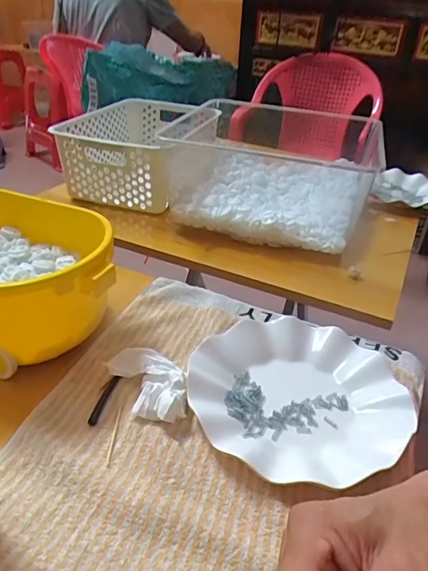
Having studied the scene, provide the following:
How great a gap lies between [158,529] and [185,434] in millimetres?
80

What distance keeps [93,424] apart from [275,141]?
1.446m

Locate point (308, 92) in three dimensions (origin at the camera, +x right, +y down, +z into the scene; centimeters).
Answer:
(34.6, -70.4, 163.8)

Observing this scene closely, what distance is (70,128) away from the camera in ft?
2.424

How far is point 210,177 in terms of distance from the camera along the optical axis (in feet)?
2.409

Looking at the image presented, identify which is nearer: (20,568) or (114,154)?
(20,568)

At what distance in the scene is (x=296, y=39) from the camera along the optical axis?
1611 millimetres

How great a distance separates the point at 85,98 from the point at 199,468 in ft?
4.869

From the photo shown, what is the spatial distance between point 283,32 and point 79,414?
162.7cm

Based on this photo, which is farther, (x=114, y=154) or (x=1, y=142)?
(x=1, y=142)

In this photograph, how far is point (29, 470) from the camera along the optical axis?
0.328m

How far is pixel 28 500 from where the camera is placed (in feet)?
1.013

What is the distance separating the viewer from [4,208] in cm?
50.1

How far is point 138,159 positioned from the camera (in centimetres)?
66.1

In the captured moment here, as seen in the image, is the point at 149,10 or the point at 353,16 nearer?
the point at 353,16

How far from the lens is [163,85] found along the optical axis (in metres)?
1.413

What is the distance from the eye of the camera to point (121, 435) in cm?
35.7

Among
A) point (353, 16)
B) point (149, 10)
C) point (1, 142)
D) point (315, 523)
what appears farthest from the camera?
point (1, 142)

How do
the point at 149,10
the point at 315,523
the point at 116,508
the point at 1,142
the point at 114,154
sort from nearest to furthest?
the point at 315,523 < the point at 116,508 < the point at 114,154 < the point at 149,10 < the point at 1,142

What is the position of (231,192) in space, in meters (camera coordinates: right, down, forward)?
(0.028, -0.147, 0.708)

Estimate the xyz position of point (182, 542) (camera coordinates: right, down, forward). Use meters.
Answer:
(-0.020, 0.166, 0.290)

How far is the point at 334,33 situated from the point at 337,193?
3.679 feet

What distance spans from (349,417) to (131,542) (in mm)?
200
